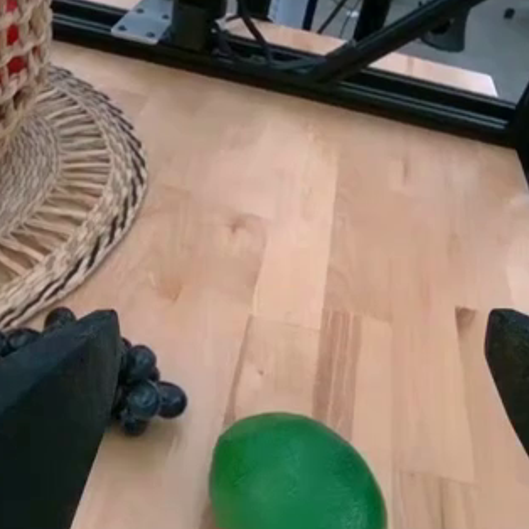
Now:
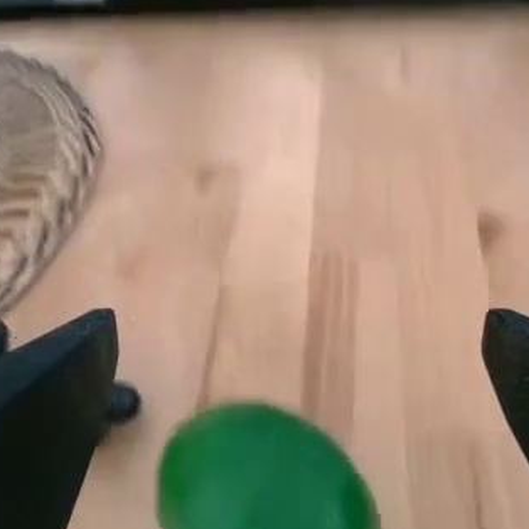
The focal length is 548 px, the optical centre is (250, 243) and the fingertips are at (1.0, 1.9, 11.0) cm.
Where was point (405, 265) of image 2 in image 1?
[398, 331]
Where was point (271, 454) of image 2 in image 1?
[314, 455]
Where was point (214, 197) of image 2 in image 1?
[243, 243]
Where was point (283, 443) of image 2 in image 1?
[323, 449]
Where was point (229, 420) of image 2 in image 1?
[278, 426]
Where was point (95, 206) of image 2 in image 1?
[139, 228]
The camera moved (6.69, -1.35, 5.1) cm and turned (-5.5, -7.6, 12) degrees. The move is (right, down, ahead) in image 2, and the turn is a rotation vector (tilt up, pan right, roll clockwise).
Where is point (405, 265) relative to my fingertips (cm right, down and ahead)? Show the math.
In image 1: (398, 331)
Lens distortion: small
Without the rotation = (398, 331) rotated by (5.5, 7.6, -12) degrees = (488, 239)
Parallax in x = 488 - 405 = 83 px
Pixels from centre = 488 - 250 = 238 px
Depth = (focal length × move right - pixels from centre × move ahead) / parallax = (548 × 6.69 - 238 × 5.1) / 83 = (3666.12 - 1213.8) / 83 = 2452.32 / 83 = 29.5 cm
Right of the camera = (x - centre x) × depth / focal length = (405 - 250) × 29.5 / 548 = 8.3 cm
Down from the camera = (y - centre y) × depth / focal length = (265 - 243) × 29.5 / 548 = 1.2 cm
From the fingertips = (right, down, depth) - fingertips = (8.3, 1.2, 29.5) - (1.0, 1.9, 11.0) = (7.3, -0.7, 18.5) cm
If I closed now, would that point be between the fingertips? no
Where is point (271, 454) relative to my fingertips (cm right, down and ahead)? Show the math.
In image 1: (314, 455)
Lens distortion: small
Without the rotation = (314, 455) rotated by (5.5, 7.6, -12) degrees = (423, 377)
Parallax in x = 423 - 271 = 152 px
Pixels from centre = 423 - 250 = 173 px
Depth = (focal length × move right - pixels from centre × move ahead) / parallax = (548 × 6.69 - 173 × 5.1) / 152 = (3666.12 - 882.3) / 152 = 2783.82 / 152 = 18.3 cm
Right of the camera = (x - centre x) × depth / focal length = (271 - 250) × 18.3 / 548 = 0.7 cm
Down from the camera = (y - centre y) × depth / focal length = (454 - 243) × 18.3 / 548 = 7.0 cm
From the fingertips = (right, down, depth) - fingertips = (0.7, 7.0, 18.3) - (1.0, 1.9, 11.0) = (-0.3, 5.1, 7.3) cm
If I closed now, would that point be between the fingertips? no
